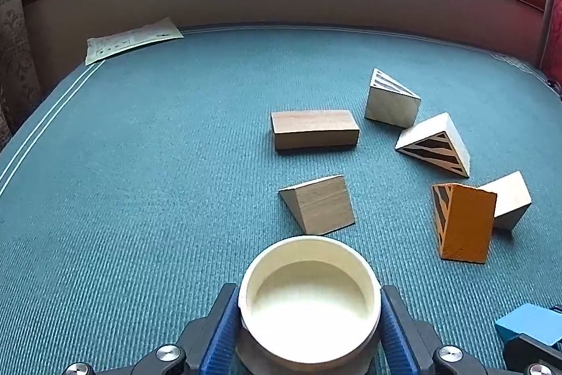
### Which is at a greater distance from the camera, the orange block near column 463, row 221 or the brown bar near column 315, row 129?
brown bar

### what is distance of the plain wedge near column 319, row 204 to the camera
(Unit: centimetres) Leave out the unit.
16.7

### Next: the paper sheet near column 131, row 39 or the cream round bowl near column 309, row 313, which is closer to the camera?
cream round bowl

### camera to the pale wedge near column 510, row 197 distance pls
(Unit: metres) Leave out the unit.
0.172

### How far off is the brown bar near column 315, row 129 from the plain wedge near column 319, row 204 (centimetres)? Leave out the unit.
6.7

